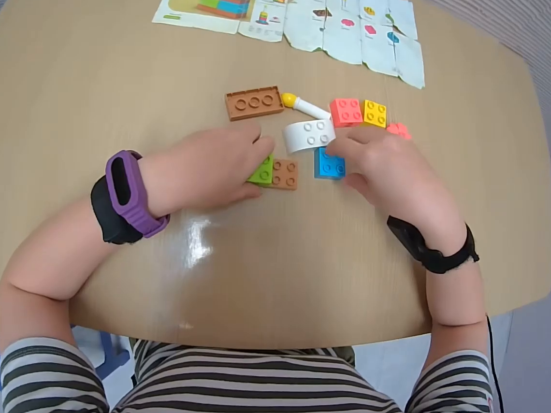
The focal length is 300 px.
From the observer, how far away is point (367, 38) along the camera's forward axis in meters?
0.381

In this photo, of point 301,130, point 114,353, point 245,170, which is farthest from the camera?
point 114,353

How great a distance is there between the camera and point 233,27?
336mm

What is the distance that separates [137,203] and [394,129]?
1.015ft

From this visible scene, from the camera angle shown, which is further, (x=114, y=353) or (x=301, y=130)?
(x=114, y=353)

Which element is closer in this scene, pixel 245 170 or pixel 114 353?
pixel 245 170

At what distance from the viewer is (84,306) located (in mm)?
268

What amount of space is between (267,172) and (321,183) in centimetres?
8.0

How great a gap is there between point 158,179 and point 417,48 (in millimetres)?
445

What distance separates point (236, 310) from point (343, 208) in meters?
0.169

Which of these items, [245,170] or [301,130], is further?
[301,130]

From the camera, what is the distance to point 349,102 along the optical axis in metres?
0.340

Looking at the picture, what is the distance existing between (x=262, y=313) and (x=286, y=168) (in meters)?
0.162

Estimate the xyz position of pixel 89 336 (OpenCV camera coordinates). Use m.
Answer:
(-0.769, 0.568, 0.990)

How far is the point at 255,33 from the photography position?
34.3cm

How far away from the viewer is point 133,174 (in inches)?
7.75

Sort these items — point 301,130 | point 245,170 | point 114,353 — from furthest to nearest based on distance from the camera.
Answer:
point 114,353
point 301,130
point 245,170

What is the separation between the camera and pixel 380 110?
346mm

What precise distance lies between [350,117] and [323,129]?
4.0cm

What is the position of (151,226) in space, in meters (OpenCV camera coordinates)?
(-0.092, 0.016, 0.208)

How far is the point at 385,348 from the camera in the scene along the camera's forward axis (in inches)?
43.24

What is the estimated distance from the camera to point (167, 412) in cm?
17.8

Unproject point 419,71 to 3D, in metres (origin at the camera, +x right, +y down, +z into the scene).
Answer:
(0.231, -0.207, 0.396)
